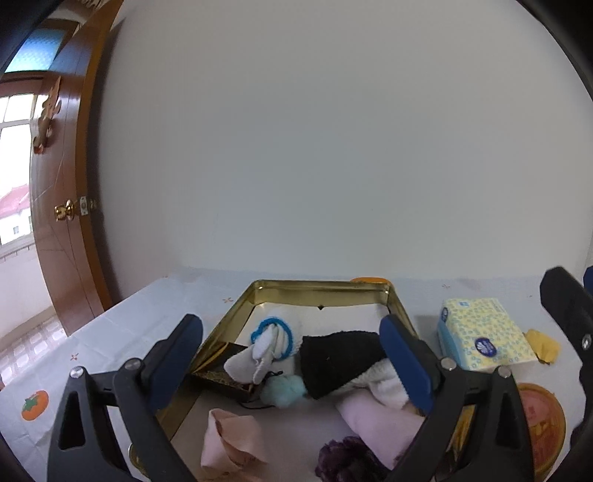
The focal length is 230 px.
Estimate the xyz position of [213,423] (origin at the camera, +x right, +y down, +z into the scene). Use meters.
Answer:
(-0.049, 0.107, 0.108)

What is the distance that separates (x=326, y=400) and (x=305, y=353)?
49 millimetres

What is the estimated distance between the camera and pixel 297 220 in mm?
426

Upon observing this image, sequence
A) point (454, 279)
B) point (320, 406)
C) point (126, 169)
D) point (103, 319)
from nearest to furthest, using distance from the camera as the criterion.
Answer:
point (320, 406), point (103, 319), point (454, 279), point (126, 169)

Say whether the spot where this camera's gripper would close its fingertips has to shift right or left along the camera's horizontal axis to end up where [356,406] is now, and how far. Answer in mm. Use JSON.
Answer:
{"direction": "right", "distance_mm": 48}

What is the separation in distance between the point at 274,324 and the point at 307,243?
0.850 ft

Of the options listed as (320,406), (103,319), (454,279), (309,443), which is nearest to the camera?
(309,443)

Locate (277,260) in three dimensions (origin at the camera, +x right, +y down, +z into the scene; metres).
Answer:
(-0.029, 0.016, 0.465)

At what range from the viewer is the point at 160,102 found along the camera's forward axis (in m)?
0.404

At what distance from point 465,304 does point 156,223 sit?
64.5 centimetres

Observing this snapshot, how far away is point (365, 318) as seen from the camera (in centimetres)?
27.1

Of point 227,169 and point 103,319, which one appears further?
point 227,169

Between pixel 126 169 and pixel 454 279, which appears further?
pixel 126 169

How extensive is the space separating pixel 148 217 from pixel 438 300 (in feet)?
2.206

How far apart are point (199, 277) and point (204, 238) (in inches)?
3.63

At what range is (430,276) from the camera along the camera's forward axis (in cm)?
39.3

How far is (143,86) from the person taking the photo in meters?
0.396

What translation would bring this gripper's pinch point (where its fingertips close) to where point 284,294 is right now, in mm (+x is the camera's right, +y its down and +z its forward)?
(-11, 24, 187)

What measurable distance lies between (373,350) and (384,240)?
0.271 meters

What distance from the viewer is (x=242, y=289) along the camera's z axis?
0.403 metres

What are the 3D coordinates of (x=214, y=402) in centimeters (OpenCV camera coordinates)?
(-6.6, 12.8, 15.6)

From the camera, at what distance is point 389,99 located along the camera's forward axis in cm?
31.0

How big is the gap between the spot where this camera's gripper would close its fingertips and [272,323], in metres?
0.074

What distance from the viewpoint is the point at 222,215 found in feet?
1.520

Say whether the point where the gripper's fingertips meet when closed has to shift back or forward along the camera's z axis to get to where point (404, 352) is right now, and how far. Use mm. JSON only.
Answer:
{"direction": "back", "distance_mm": 52}

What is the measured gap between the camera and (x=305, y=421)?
5.57 inches
